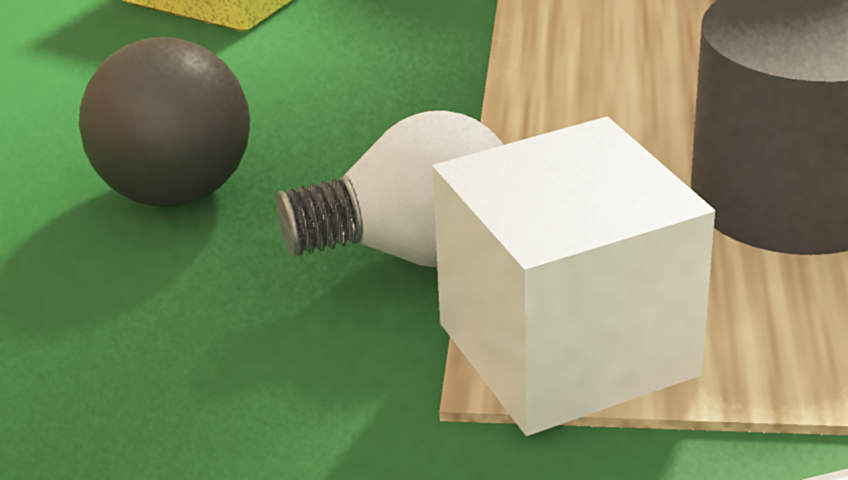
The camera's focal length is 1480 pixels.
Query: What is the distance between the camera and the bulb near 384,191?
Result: 34.9 centimeters
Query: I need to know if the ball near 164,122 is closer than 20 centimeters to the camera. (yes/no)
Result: no
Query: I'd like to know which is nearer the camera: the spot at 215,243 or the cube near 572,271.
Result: the cube near 572,271
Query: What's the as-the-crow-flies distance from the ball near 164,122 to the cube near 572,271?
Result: 12.7 centimeters
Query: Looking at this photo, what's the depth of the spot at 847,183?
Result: 35.6 centimeters
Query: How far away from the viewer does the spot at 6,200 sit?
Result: 41.0 centimeters
